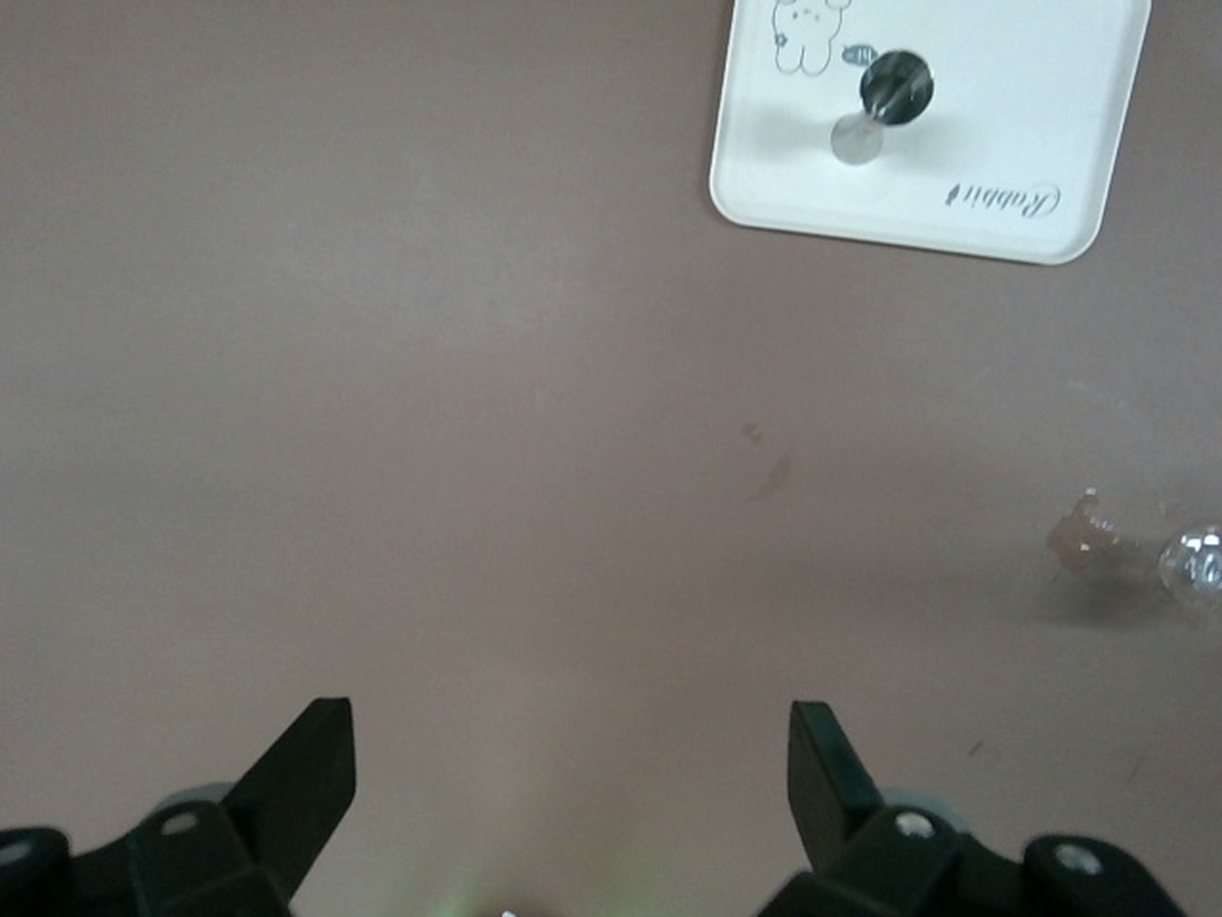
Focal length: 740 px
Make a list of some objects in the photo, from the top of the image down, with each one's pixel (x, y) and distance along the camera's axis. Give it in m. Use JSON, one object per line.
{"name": "white rectangular tray", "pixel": [1012, 155], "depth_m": 0.579}
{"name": "clear wine glass", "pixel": [1188, 562], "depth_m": 0.616}

